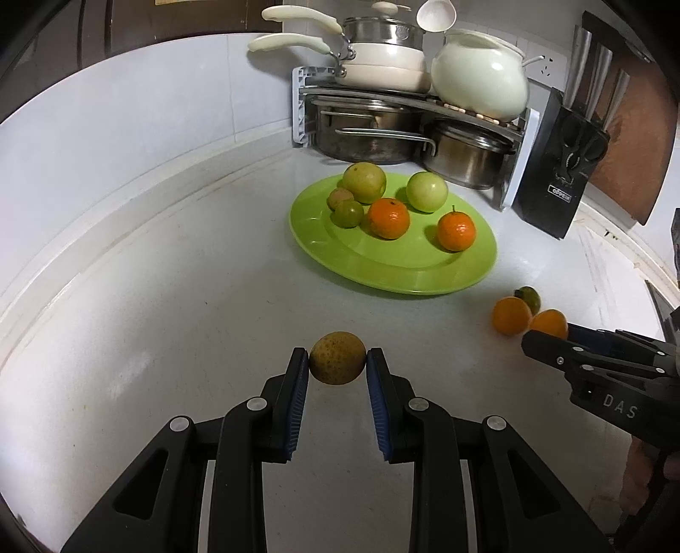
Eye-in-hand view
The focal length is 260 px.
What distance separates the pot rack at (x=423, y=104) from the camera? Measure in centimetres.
28.6 centimeters
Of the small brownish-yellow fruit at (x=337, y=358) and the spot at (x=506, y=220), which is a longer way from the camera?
the spot at (x=506, y=220)
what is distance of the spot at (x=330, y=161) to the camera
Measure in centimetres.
41.1 centimeters
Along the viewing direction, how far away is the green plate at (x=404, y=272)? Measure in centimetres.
21.0 centimeters
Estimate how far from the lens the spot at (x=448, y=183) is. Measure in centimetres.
38.4 centimeters
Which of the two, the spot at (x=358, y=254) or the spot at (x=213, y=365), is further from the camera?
the spot at (x=358, y=254)
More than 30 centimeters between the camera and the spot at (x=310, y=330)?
no
